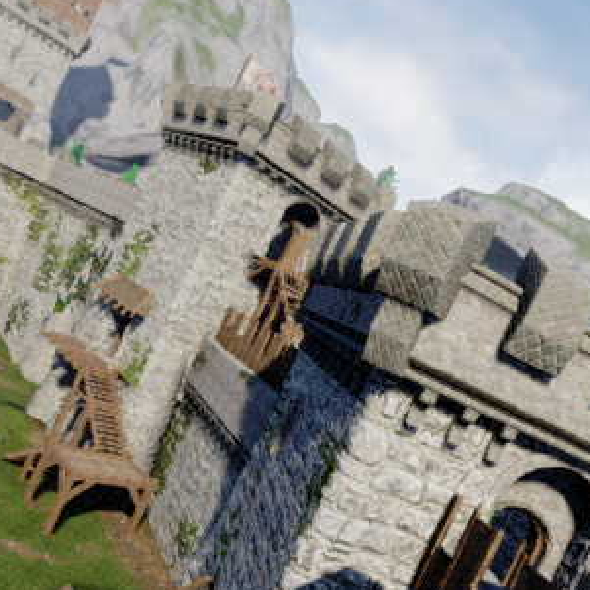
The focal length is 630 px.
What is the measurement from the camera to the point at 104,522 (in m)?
32.1

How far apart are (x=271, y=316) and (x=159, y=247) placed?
30.1ft

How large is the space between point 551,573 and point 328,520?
610 cm

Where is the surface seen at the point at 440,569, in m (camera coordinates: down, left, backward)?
(5.47, -2.86, -11.59)

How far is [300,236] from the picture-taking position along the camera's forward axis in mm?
40328

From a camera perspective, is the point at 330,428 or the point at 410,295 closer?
the point at 410,295

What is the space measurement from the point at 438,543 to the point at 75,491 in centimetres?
2188

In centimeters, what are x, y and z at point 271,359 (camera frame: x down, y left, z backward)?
(314, 92, -2979)

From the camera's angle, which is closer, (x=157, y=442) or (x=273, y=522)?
(x=273, y=522)

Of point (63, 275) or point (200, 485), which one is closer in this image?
point (200, 485)

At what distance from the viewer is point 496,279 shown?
1189 centimetres

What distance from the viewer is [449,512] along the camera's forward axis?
1217 centimetres

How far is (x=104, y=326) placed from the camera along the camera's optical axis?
134ft

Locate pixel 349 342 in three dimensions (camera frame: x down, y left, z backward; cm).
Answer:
(110, -129, -1411)

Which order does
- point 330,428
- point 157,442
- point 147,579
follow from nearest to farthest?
point 330,428 < point 147,579 < point 157,442

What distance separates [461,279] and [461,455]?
3.74 m

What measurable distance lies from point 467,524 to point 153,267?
3046 centimetres

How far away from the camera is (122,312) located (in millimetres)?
37827

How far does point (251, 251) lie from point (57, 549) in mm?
18045

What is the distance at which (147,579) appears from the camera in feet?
93.4

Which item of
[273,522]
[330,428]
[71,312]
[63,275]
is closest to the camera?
[330,428]

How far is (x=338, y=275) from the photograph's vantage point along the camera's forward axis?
16428 mm

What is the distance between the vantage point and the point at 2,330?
202 feet
